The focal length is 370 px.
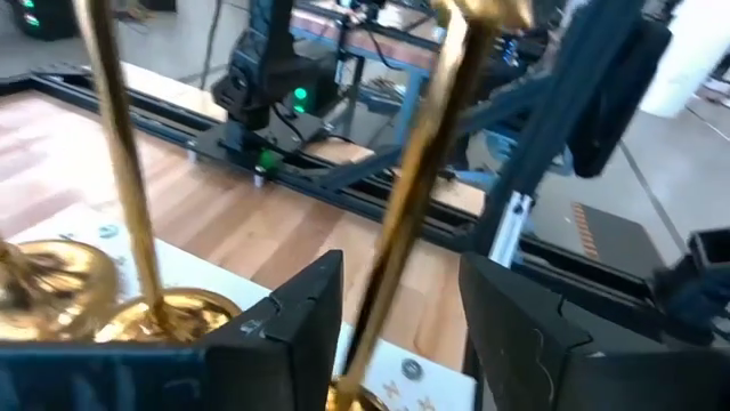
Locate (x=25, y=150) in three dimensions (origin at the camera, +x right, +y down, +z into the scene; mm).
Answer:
(-446, -76, 477)

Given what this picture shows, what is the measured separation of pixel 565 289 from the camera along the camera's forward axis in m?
0.460

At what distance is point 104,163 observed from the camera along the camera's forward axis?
49.3 cm

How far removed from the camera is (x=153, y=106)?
1.966 ft

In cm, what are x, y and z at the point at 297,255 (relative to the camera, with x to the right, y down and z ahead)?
(-8.2, 5.4, 43.2)

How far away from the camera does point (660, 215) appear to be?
2356mm

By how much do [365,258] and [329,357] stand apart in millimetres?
365

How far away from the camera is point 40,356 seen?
0.116 ft

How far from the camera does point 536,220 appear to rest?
2.001 m

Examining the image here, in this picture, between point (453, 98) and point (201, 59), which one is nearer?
point (453, 98)

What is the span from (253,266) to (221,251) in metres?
0.042

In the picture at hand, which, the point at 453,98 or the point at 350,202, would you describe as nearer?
the point at 453,98

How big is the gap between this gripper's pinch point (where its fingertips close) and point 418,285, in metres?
0.332

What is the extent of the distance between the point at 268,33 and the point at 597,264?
20.09 inches

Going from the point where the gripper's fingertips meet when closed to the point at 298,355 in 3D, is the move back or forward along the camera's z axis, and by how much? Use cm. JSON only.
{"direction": "back", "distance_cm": 4.6}

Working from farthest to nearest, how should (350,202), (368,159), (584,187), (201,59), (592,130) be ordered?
1. (201,59)
2. (584,187)
3. (592,130)
4. (350,202)
5. (368,159)

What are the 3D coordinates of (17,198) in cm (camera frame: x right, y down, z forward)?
(-39.1, -1.2, 40.9)

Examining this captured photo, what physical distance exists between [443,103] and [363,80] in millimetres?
2128

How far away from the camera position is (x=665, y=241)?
2115 millimetres

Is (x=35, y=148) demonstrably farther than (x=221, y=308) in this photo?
Yes

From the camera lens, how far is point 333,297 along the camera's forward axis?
89mm

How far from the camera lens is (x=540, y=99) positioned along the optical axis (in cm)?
35.5

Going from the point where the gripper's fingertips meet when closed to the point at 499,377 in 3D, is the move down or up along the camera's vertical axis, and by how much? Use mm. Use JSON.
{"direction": "down", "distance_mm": 18}

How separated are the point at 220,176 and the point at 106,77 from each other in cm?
47.4

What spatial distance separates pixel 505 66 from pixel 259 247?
1.290m

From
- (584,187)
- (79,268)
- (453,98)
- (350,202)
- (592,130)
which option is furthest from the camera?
(584,187)

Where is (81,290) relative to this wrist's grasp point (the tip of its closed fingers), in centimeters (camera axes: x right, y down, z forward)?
(-13.2, 1.6, 4.6)
